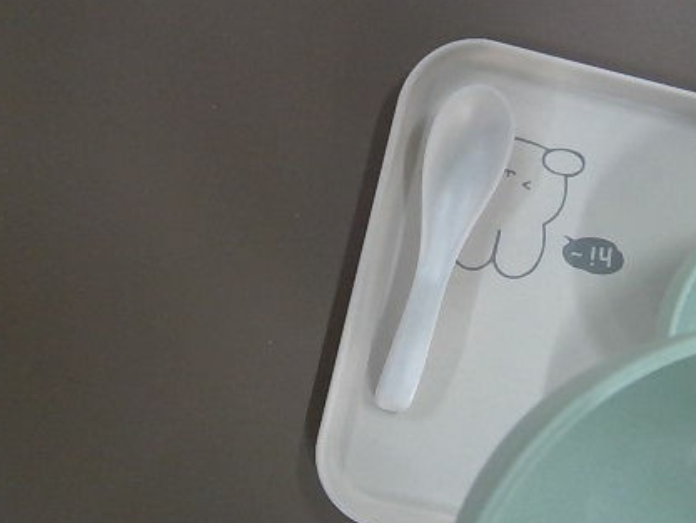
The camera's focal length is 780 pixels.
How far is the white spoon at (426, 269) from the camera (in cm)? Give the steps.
True size ~ 14.6 cm
Endpoints: (381, 406), (488, 86)
Apparent size = sqrt((488 - 381)**2 + (406 - 86)**2) = 337 px
Distance from the camera = focal length * true size / apparent size = 780 * 14.6 / 337 = 33.8 cm
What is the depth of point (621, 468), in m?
0.19
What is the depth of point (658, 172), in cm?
35.3
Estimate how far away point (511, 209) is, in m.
0.35
